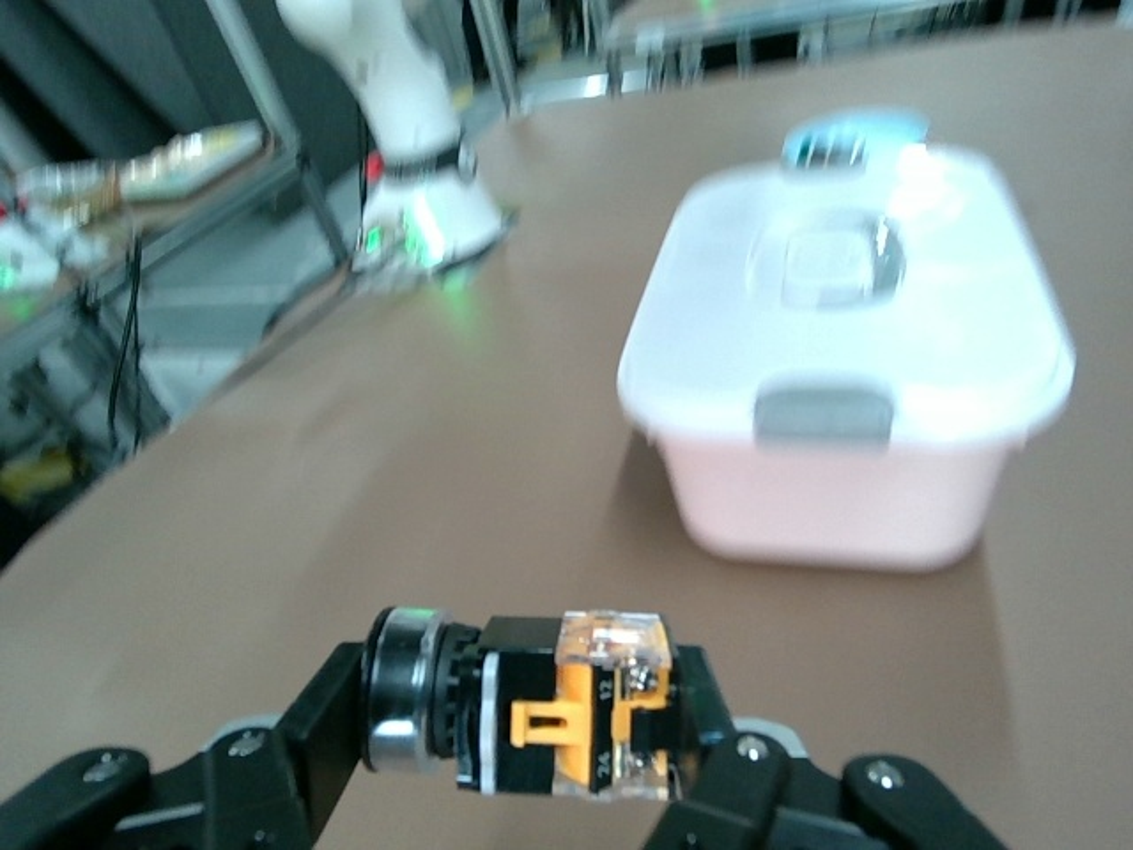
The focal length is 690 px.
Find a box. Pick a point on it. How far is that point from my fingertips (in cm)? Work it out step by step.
Where the fingertips would meet: pixel (525, 677), depth ~ 16.4 cm
Box: pixel (847, 346), depth ~ 38.8 cm
Ahead = object depth - fingertip depth = 38.8 - 16.4 = 22.4 cm
Right of the fingertips ~ 16.8 cm
Down from the fingertips ~ -10.6 cm
Total distance = sqrt(ahead**2 + right**2 + down**2) = sqrt(22.4**2 + 16.8**2 + (-10.6)**2) = 29.9 cm
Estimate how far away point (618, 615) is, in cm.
15.5
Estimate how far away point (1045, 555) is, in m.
0.422
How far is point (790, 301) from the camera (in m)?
0.432
